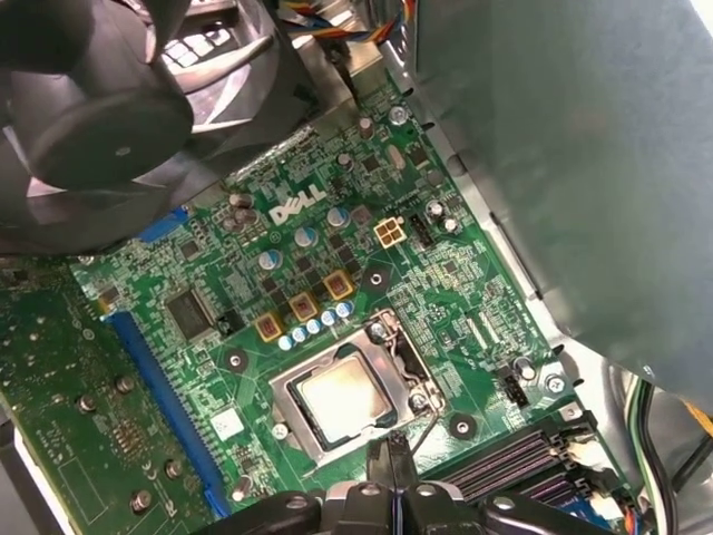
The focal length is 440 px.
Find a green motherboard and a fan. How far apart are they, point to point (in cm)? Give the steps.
Green motherboard: pixel (330, 303), depth ≈ 19.5 cm
Fan: pixel (113, 136), depth ≈ 9.5 cm
Gap in the image plane ≈ 6.0 cm
Depth gap = 19.5 - 9.5 = 10.0 cm
Distance = √(gap in the image plane² + depth gap²) = √(6.0² + 10.0²) = 11.7 cm
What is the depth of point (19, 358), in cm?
14.8
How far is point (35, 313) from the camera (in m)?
0.163
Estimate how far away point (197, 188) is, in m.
0.147
